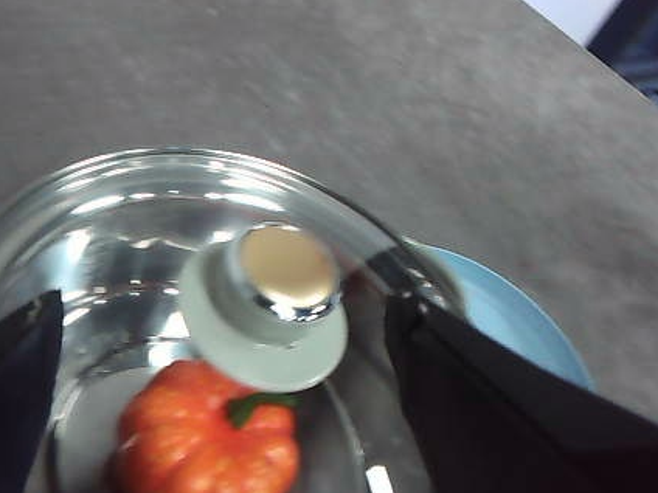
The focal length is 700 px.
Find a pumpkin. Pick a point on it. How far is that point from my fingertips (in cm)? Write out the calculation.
Where the fingertips would meet: at (227, 310), depth ≈ 13.3 cm
Pumpkin: at (208, 453), depth ≈ 28.3 cm
Forward = object depth - fingertip depth = 28.3 - 13.3 = 15.0 cm
Right of the fingertips ≈ -0.8 cm
Down from the fingertips ≈ 8.7 cm
Total distance = sqrt(forward^2 + right^2 + down^2) = sqrt(15.0^2 + (-0.8)^2 + 8.7^2) = 17.4 cm
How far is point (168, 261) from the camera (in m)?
0.384
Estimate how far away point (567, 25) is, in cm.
143.2
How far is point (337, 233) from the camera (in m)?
0.384
